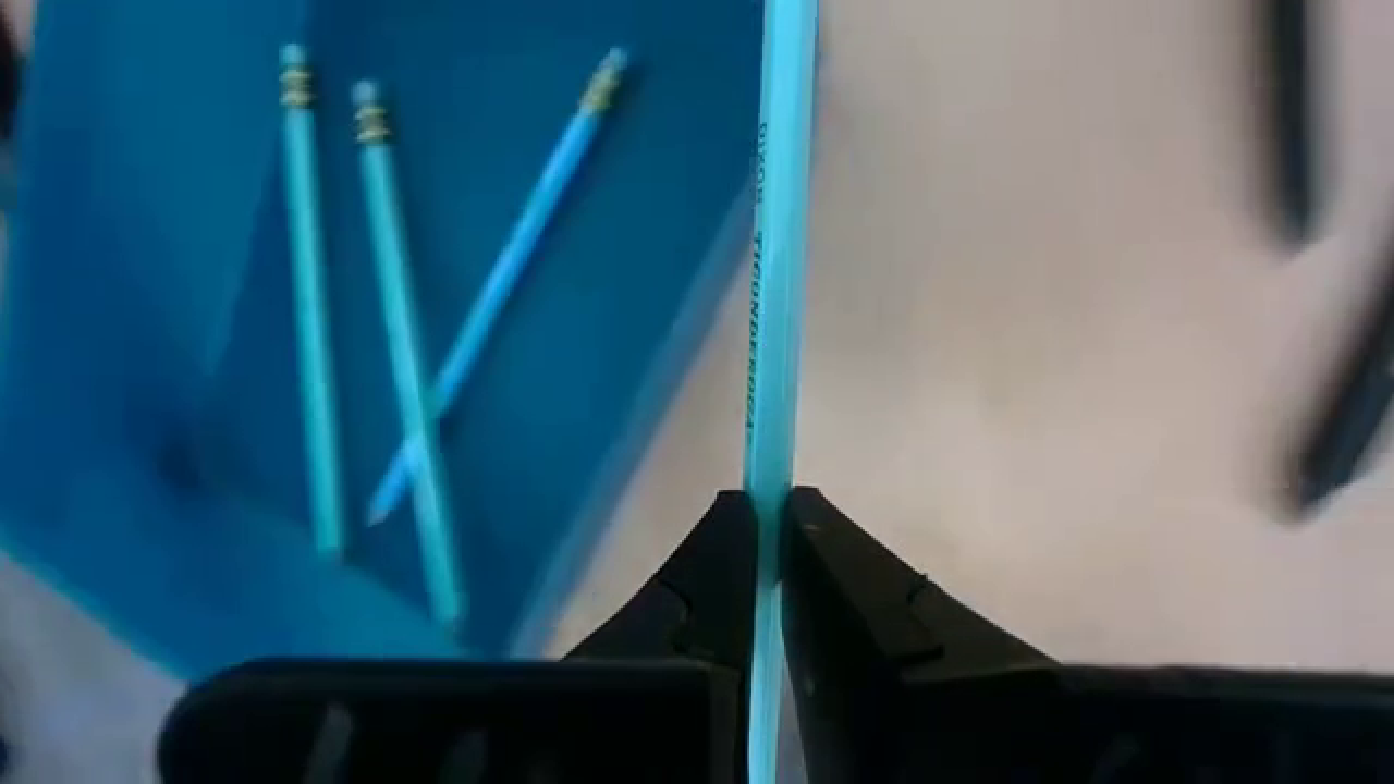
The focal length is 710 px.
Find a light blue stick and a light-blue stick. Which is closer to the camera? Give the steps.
Light blue stick: at (447, 591), depth: about 26.2 cm
Light-blue stick: at (297, 96), depth: about 23.4 cm
Depths: 23.4 < 26.2
Closer: light-blue stick
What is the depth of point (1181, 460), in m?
0.19
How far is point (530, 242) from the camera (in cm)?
22.4
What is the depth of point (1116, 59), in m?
0.17
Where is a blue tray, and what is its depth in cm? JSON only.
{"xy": [153, 471], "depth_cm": 27.2}
